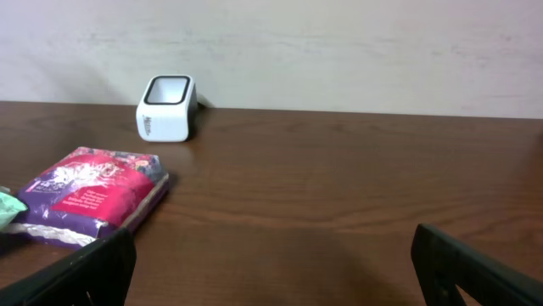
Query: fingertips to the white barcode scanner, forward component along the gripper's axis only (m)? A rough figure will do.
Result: 0.37 m
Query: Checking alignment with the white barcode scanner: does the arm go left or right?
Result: left
